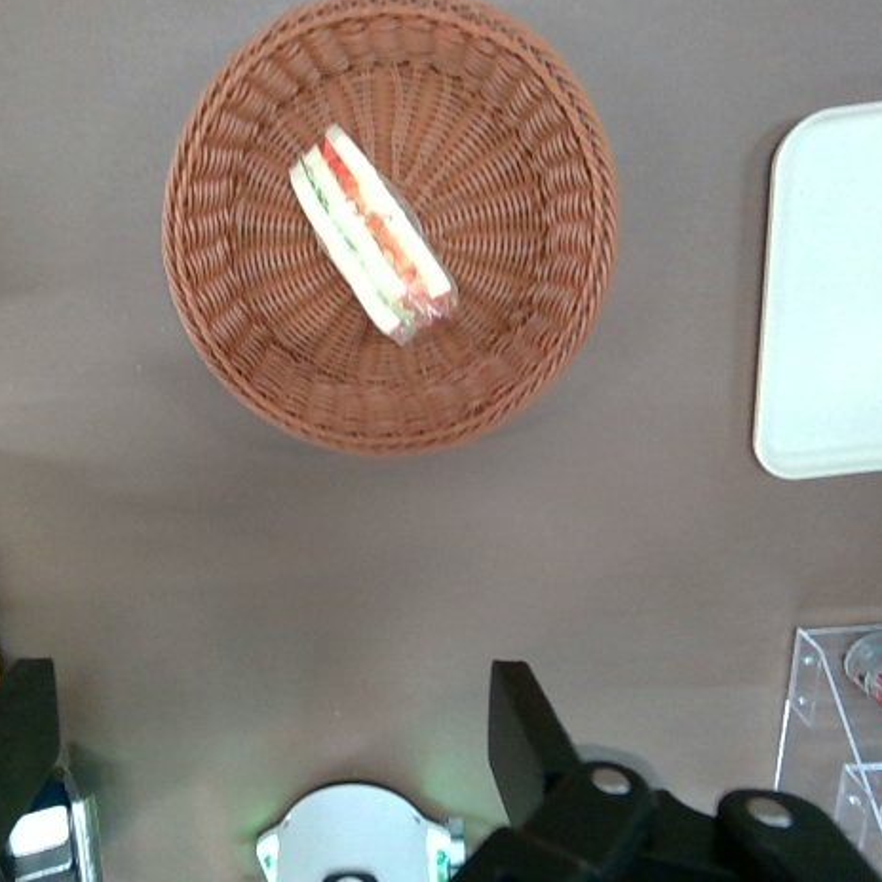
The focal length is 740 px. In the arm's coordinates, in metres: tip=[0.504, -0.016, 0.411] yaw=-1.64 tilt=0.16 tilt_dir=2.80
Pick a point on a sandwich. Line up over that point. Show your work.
Sandwich: at (373, 234)
Where the gripper would land: (336, 338)
Error right in the image ~ 0.025 m
Error up in the image ~ 0.078 m
Image right, in the arm's axes = (cos(yaw), sin(yaw)) = (cos(-1.64), sin(-1.64)) = (-0.069, -0.998)
Image up, in the arm's axes = (-sin(yaw), cos(yaw)) = (0.998, -0.069)
Move = error right * image right + error up * image up = 0.025 * (-0.069, -0.998) + 0.078 * (0.998, -0.069) = (0.076, -0.030) m
New position = tip + move = (0.504, -0.016) + (0.076, -0.030) = (0.580, -0.046) m
Distance to move = sqrt(0.076**2 + (-0.030)**2) = 0.082 m
Lined up before moving (within 0.02 m)? 0.082 >= 0.02, so no
